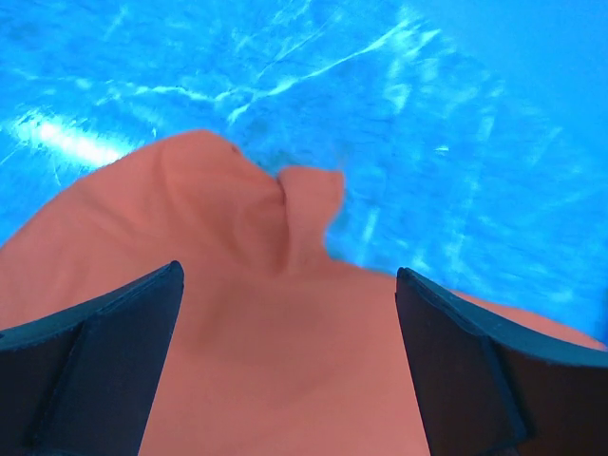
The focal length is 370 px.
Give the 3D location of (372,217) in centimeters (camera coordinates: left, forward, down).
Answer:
(-6.1, 32.3, -1.2)

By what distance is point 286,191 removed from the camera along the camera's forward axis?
288mm

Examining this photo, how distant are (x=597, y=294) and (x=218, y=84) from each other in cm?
48.8

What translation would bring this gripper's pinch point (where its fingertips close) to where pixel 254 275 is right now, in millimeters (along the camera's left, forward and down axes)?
(32, 141, 17)

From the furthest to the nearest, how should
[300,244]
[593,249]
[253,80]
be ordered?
[593,249]
[300,244]
[253,80]

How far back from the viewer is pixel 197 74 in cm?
26.1

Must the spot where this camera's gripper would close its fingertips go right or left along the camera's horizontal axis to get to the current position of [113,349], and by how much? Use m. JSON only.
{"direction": "left", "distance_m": 0.044}

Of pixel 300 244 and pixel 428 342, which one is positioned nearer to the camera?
pixel 428 342

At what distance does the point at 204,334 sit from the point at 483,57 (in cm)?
34.9

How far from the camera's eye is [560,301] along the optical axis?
0.42m

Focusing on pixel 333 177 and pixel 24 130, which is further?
pixel 333 177

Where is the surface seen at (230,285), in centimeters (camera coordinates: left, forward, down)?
(5.5, 28.5, 4.2)

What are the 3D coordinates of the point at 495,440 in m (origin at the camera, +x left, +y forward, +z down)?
(-0.039, 0.074, 0.042)

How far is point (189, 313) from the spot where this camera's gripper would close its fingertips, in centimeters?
15.5

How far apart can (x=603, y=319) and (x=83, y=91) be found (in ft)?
1.94

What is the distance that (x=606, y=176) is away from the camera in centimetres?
42.6

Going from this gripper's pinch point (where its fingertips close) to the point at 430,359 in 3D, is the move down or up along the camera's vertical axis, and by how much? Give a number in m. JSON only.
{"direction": "down", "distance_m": 0.020}

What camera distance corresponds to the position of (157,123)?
255 millimetres

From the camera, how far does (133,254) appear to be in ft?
0.85

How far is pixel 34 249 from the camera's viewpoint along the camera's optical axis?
23.7 cm

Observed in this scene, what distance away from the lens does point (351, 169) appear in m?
0.31

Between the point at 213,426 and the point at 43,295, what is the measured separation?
15.8cm

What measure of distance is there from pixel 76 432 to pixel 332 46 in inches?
11.60

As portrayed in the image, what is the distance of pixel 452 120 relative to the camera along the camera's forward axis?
34.2cm

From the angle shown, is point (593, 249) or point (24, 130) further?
point (593, 249)

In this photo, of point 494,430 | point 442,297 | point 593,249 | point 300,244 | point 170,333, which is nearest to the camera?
point 494,430

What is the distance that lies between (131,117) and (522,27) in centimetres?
36.6
